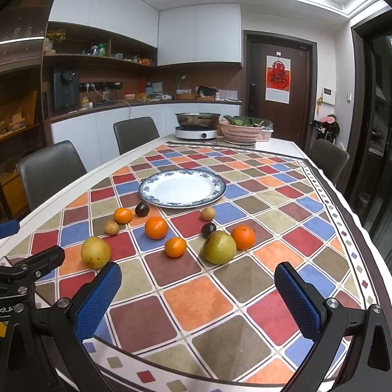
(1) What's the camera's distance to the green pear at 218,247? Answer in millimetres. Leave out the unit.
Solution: 240
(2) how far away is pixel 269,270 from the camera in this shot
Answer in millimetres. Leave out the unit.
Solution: 245
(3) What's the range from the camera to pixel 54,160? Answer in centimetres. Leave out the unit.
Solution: 75.4
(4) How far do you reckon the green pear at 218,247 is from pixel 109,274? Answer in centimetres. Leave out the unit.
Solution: 17.1
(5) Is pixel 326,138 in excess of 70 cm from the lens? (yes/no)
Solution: Yes
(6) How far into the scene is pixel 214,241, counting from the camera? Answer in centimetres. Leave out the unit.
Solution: 24.7
